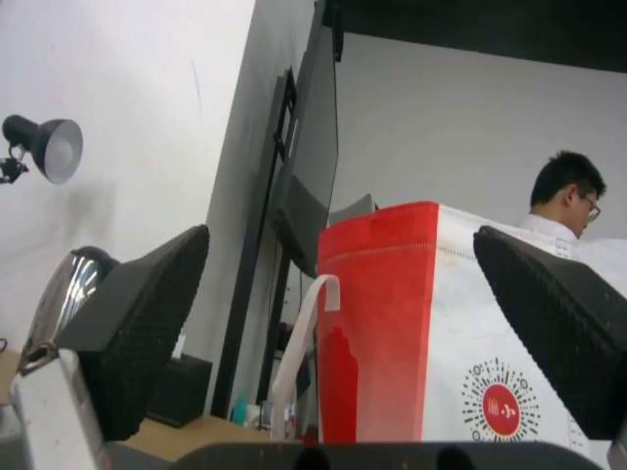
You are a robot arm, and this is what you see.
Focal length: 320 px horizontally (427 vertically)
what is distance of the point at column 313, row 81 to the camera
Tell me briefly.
I'd say 870 millimeters.
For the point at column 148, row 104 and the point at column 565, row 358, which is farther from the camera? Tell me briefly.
The farther one is the point at column 148, row 104.
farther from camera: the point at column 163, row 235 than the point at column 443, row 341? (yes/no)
Yes
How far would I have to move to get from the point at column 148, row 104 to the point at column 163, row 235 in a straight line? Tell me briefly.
Best guess: 300 millimeters.
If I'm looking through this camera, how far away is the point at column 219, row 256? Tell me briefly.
The depth is 953 millimeters.
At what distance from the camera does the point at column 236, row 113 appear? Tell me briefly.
Close to 919 millimeters.
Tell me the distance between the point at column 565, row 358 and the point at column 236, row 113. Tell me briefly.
Close to 937 millimeters.
